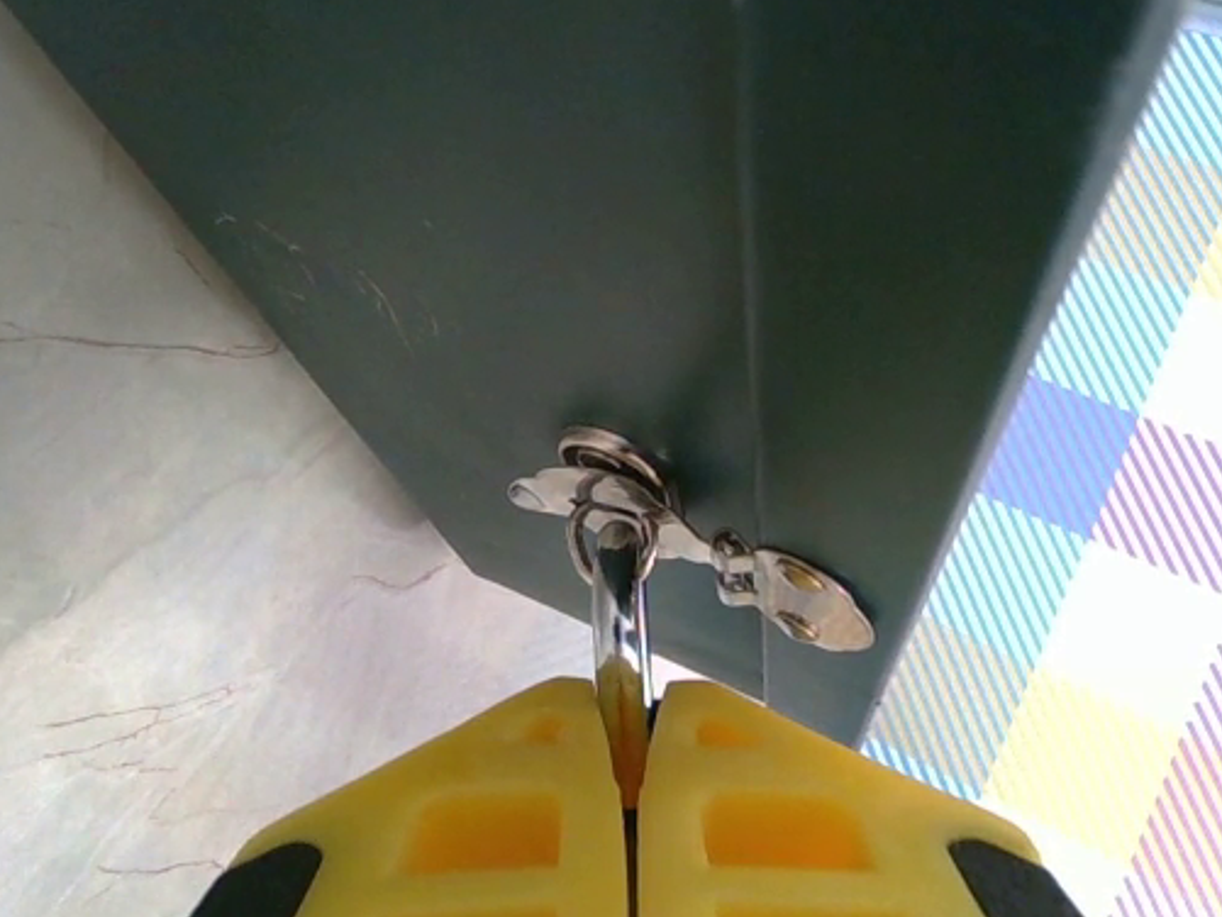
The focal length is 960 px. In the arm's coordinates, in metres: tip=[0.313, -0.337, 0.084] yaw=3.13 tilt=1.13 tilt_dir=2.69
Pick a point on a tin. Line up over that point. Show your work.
Tin: pixel (589, 152)
Where the gripper would land: (156, 490)
Error right in the image ~ 0.009 m
Error up in the image ~ 0.059 m
Image right, in the arm's axes = (cos(yaw), sin(yaw)) = (cos(3.13), sin(3.13)) = (-1.000, 0.012)
Image up, in the arm's axes = (-sin(yaw), cos(yaw)) = (-0.012, -1.000)
Move = error right * image right + error up * image up = 0.009 * (-1.000, 0.012) + 0.059 * (-0.012, -1.000) = (-0.010, -0.059) m
Target = tip + move = (0.313, -0.337) + (-0.010, -0.059) = (0.303, -0.396) m
Distance to move = sqrt((-0.010)**2 + (-0.059)**2) = 0.060 m
Lined up already (within 0.02 m)? 0.060 >= 0.02, so no
